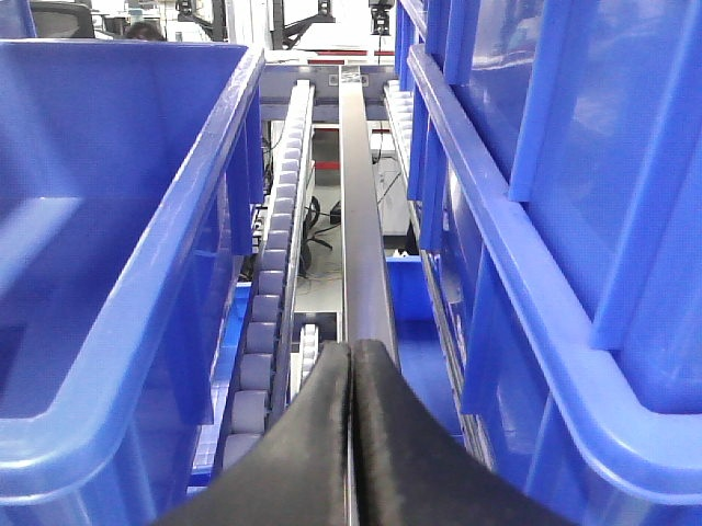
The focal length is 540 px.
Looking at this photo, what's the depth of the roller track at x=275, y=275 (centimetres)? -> I'd say 50.2 cm.
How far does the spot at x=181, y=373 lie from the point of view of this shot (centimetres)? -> 27.4 cm, roughly.
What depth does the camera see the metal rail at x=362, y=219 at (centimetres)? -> It's roughly 53.4 cm from the lens.
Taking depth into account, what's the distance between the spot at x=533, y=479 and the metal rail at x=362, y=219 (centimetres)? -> That's roughly 34.4 cm.
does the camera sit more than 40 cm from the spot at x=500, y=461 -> no
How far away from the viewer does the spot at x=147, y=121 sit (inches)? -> I'd say 21.9 in.
